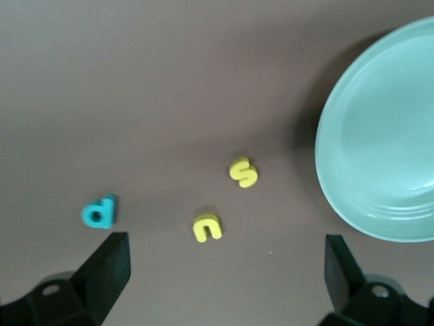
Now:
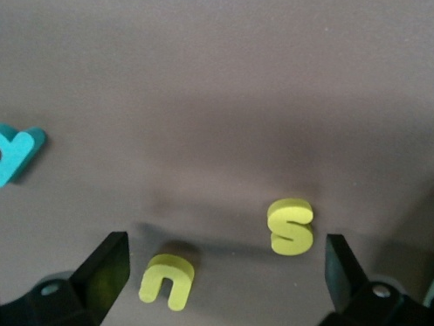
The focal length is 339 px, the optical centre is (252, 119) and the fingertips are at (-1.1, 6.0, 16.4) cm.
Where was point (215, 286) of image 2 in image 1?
[229, 218]
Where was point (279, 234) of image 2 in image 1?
[240, 178]
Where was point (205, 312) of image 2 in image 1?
[232, 232]
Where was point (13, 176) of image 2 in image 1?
[111, 220]
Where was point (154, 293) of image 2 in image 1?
[203, 235]
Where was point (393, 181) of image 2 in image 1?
[276, 126]
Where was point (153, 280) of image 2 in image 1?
[199, 230]
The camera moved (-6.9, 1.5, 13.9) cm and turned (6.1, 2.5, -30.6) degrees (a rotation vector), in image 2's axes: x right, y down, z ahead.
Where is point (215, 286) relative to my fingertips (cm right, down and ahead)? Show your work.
In image 1: (229, 218)
Lens distortion: small
Corrected for the turn = (229, 218) rotated by (-6.1, -2.5, 30.6) degrees = (155, 227)
Disparity in x = 155 - 215 = -60 px
Pixels from centre = 155 - 252 = -97 px
Depth = (focal length * move right - pixels from centre * move ahead) / disparity = (339 * (-6.9) - (-97) * 13.9) / (-60) = (-2339.1 - (-1348.3)) / (-60) = -990.8 / (-60) = 16.5 cm
Right of the camera = (x - centre x) * depth / focal length = (215 - 252) * 16.5 / 339 = -1.8 cm
Down from the camera = (y - centre y) * depth / focal length = (286 - 119) * 16.5 / 339 = 8.1 cm
Offset = (right, down, depth) - fingertips = (-1.8, 8.1, 16.5) - (-1.1, 6.0, 16.4) = (-0.7, 2.1, 0.1) cm
Between the fingers? no
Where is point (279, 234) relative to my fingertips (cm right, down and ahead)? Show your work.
In image 1: (240, 178)
Lens distortion: small
Corrected for the turn = (240, 178) rotated by (-6.1, -2.5, 30.6) degrees = (187, 196)
Disparity in x = 187 - 279 = -92 px
Pixels from centre = 187 - 252 = -65 px
Depth = (focal length * move right - pixels from centre * move ahead) / disparity = (339 * (-6.9) - (-65) * 13.9) / (-92) = (-2339.1 - (-903.5)) / (-92) = -1435.6 / (-92) = 15.6 cm
Right of the camera = (x - centre x) * depth / focal length = (279 - 252) * 15.6 / 339 = 1.2 cm
Down from the camera = (y - centre y) * depth / focal length = (234 - 119) * 15.6 / 339 = 5.3 cm
Offset = (right, down, depth) - fingertips = (1.2, 5.3, 15.6) - (-1.1, 6.0, 16.4) = (2.3, -0.7, -0.8) cm
Between the fingers? maybe
